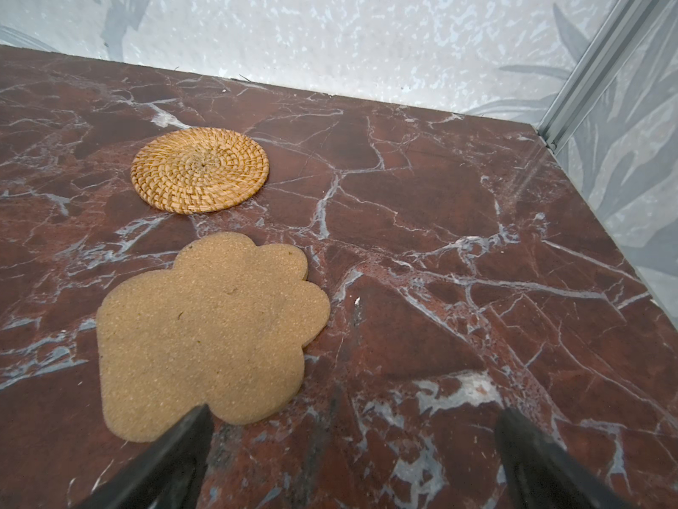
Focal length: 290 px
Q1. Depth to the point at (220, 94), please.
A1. 33.0 cm.

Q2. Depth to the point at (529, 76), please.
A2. 38.3 cm.

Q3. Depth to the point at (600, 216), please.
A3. 35.2 cm.

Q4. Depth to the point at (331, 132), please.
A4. 31.2 cm.

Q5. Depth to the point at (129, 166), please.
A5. 24.5 cm.

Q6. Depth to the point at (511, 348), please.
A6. 18.4 cm.

